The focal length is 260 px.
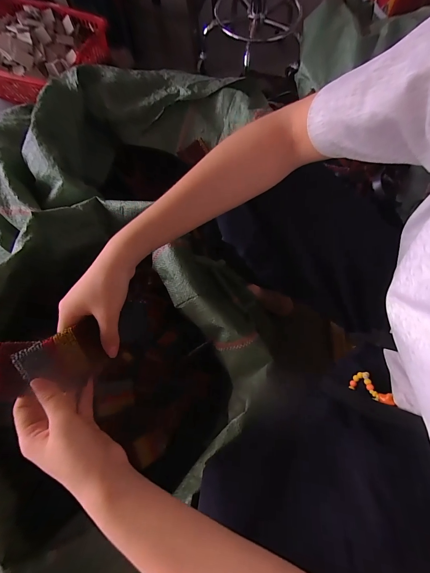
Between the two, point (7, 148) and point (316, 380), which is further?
point (7, 148)

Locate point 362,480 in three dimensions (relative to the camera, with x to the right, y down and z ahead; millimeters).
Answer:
(164, 217, 294)

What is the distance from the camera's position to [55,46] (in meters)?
0.927

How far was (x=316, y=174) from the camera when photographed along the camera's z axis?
29.8 cm

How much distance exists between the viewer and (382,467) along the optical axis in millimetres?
299

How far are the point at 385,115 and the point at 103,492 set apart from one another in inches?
14.32

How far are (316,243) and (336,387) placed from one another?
0.227 m

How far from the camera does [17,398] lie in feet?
0.862

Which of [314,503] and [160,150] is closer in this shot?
[314,503]

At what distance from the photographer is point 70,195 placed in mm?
587

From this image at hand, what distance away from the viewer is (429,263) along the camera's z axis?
0.226 meters

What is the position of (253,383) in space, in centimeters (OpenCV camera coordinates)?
(6.3, 16.1, 43.6)

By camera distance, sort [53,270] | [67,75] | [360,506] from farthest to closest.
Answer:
1. [67,75]
2. [53,270]
3. [360,506]

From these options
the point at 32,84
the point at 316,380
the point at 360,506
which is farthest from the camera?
the point at 32,84

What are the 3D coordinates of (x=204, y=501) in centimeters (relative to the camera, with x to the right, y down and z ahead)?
(-1.1, 23.8, 29.2)

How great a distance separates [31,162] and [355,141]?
63.9 cm

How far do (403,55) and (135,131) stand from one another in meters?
0.752

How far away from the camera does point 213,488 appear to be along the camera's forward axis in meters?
0.303

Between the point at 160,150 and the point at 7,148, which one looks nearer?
the point at 7,148

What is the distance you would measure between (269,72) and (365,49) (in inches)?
13.06

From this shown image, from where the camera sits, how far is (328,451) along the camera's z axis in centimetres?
32.8

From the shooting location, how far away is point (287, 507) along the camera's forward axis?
0.934 feet

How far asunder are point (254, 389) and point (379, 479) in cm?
18.5
